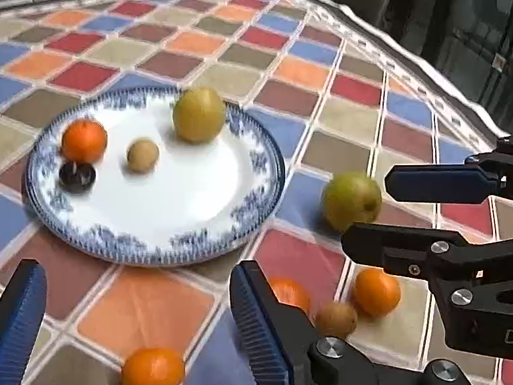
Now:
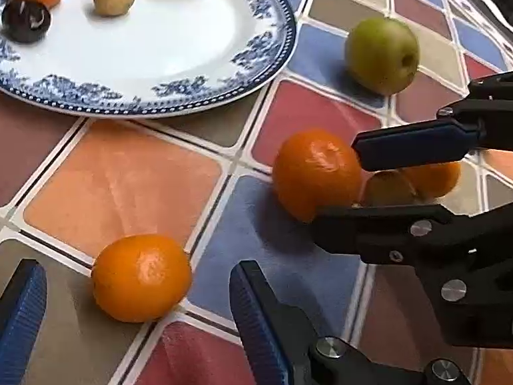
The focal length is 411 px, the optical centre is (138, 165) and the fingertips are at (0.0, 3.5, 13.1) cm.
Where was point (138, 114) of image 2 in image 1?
[158, 262]
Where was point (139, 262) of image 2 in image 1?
[151, 365]
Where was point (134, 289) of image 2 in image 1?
[147, 380]
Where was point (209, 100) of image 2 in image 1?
[209, 252]
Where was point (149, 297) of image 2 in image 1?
out of view
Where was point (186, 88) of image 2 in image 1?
[193, 241]
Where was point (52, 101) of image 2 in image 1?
[97, 250]
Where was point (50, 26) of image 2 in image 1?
[95, 181]
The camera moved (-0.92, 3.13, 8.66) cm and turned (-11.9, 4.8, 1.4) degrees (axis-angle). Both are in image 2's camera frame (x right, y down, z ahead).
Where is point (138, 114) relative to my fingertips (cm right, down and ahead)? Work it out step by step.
Same point in image 1: (158, 262)
Lens distortion: small
Corrected for the turn = (158, 262) rotated by (11.9, -4.8, -1.4) degrees = (125, 175)
Parallax in y = 175 - 114 = 61 px
Pixels from centre = 175 - 165 = 10 px
Depth = (focal length * move down - pixels from centre * move ahead) / parallax = (411 * 3.13 - 10 * 8.66) / 61 = (1286.43 - 86.6) / 61 = 1199.83 / 61 = 19.7 cm
Right of the camera = (x - centre x) * depth / focal length = (138 - 138) * 19.7 / 411 = 0.0 cm
Down from the camera = (y - centre y) * depth / focal length = (114 - 165) * 19.7 / 411 = -2.4 cm
Offset = (right, down, depth) - fingertips = (0.0, -2.4, 19.7) - (0.0, 3.5, 13.1) = (0.0, -5.9, 6.6) cm
Is that point where the fingertips would close? no
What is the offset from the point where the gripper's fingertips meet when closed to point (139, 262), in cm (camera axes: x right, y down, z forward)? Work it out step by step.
Same point in image 1: (151, 365)
Lens distortion: too large to triangulate
Estimated depth ~ 13.1 cm
Right of the camera = (x - centre x) * depth / focal length = (139 - 138) * 13.1 / 411 = 0.0 cm
Down from the camera = (y - centre y) * depth / focal length = (262 - 165) * 13.1 / 411 = 3.1 cm
Offset = (right, down, depth) - fingertips = (0.0, 3.1, 13.1) - (0.0, 3.5, 13.1) = (0.0, -0.4, 0.0) cm
Is that point where the fingertips would close? yes
